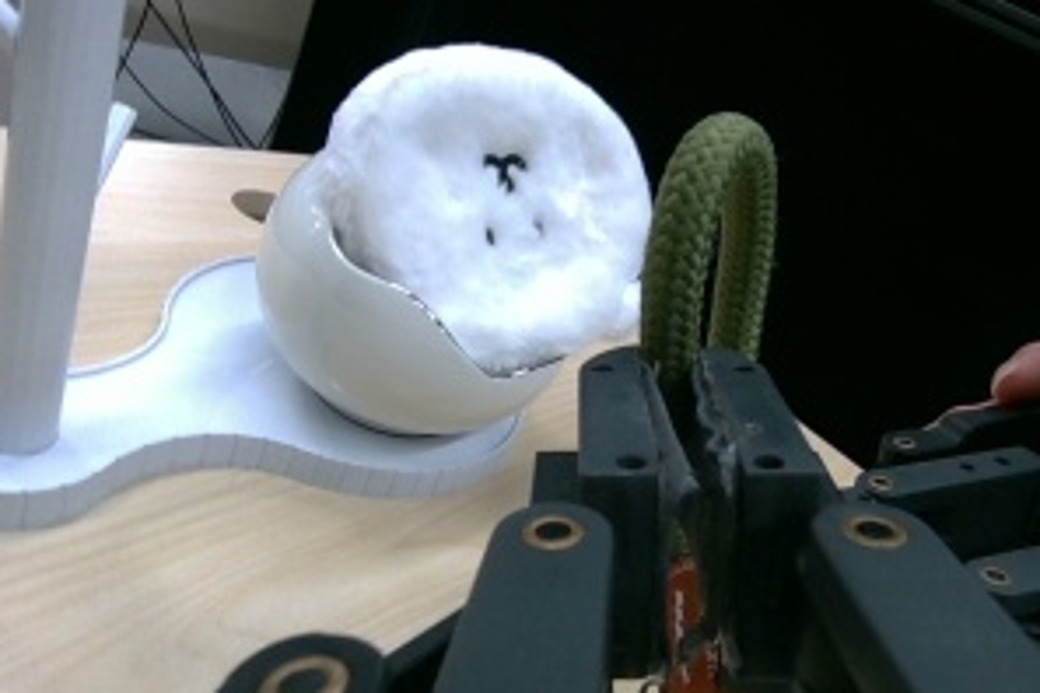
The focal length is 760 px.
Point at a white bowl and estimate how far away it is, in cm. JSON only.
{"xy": [362, 337], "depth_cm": 26.4}
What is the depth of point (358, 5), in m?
1.299
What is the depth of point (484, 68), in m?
0.286
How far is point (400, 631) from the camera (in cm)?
25.5
